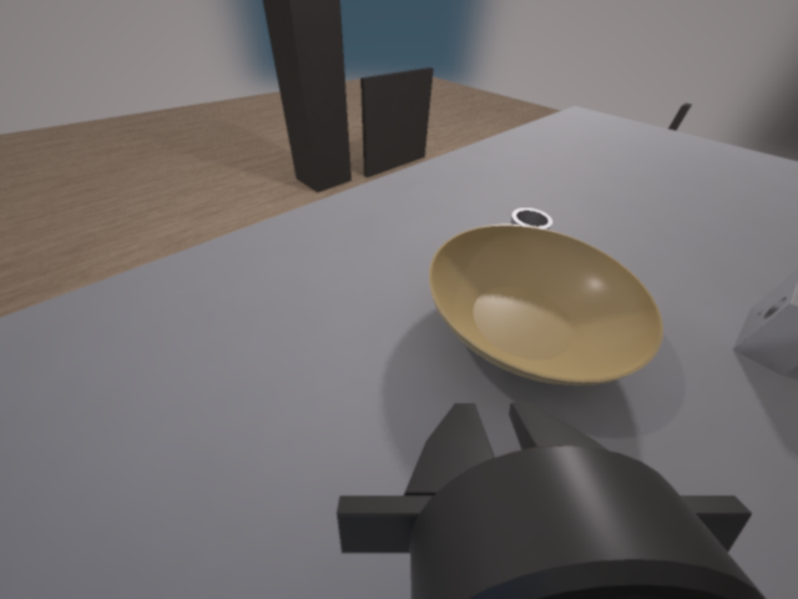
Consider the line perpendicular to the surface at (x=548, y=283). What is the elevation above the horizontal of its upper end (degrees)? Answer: 57
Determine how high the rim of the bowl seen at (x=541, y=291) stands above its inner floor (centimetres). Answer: 3.7
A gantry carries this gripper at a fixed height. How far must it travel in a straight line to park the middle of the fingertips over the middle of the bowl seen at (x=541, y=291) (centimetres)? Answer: 12.1
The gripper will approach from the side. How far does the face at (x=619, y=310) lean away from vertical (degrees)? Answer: 46
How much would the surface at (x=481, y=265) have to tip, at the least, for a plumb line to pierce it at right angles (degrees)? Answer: 37
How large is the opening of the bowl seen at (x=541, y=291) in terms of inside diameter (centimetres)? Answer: 15.3
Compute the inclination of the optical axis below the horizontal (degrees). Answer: 45
